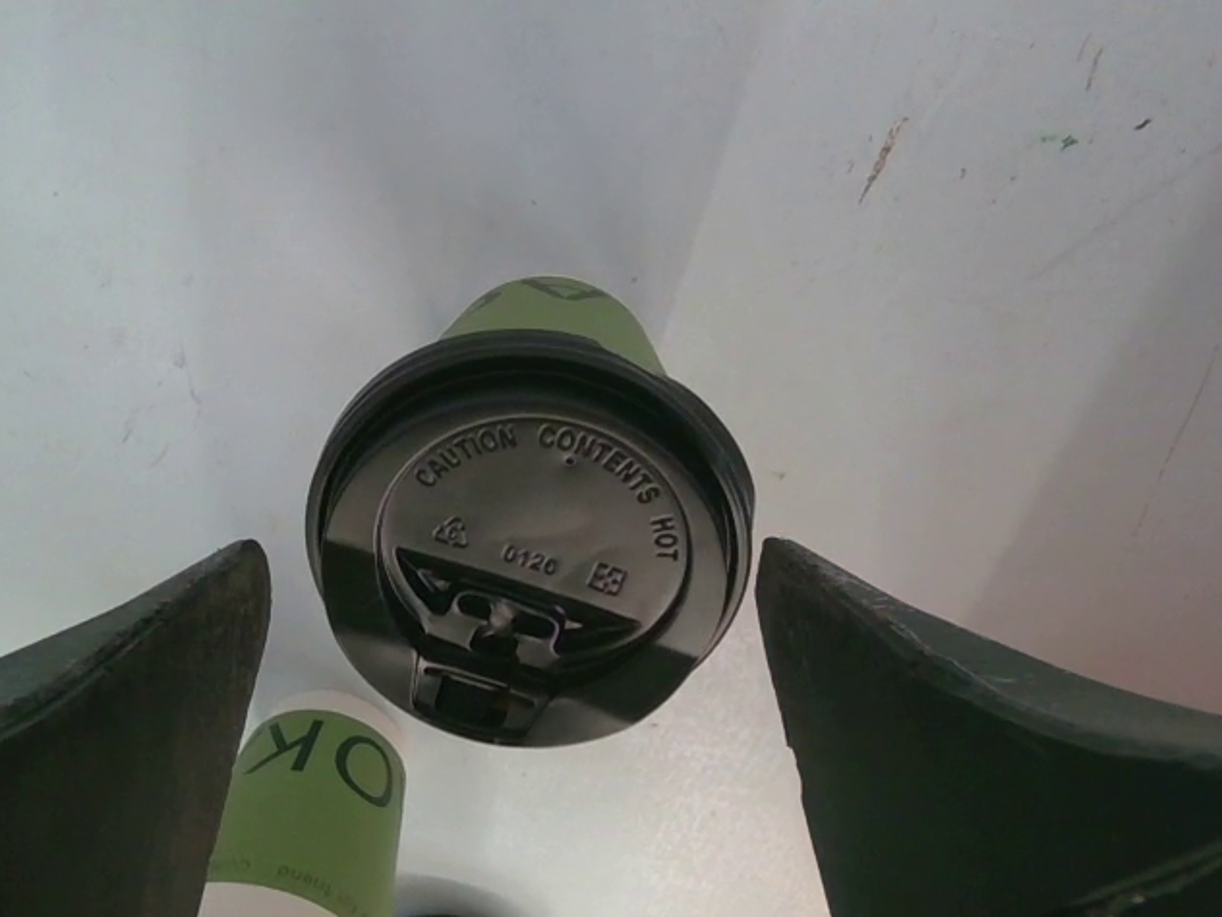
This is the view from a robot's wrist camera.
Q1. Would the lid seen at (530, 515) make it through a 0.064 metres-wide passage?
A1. no

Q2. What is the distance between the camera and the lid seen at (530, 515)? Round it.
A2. I'd estimate 0.15 metres.

